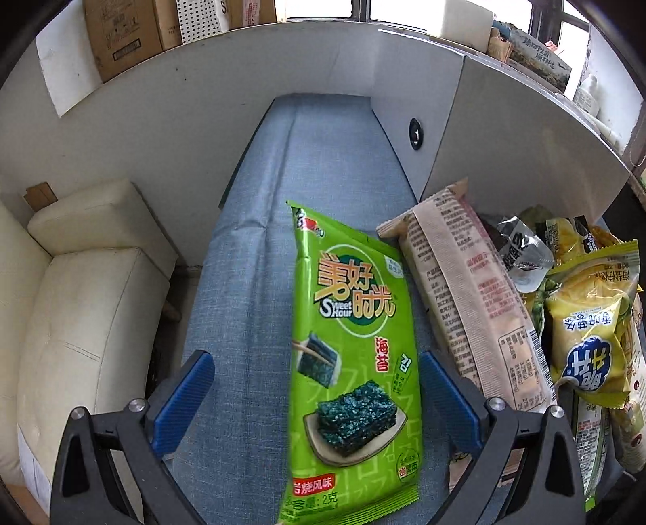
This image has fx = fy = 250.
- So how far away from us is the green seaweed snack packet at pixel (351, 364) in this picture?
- 8.7 cm
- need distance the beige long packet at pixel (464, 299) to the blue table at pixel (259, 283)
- 10.9 cm
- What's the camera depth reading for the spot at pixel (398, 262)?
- 13.4 cm
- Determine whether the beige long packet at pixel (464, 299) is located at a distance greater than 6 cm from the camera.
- Yes
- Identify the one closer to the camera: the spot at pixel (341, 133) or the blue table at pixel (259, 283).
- The blue table at pixel (259, 283)
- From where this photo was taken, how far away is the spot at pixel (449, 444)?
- 9.3 cm
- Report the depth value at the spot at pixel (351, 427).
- 7.5 cm
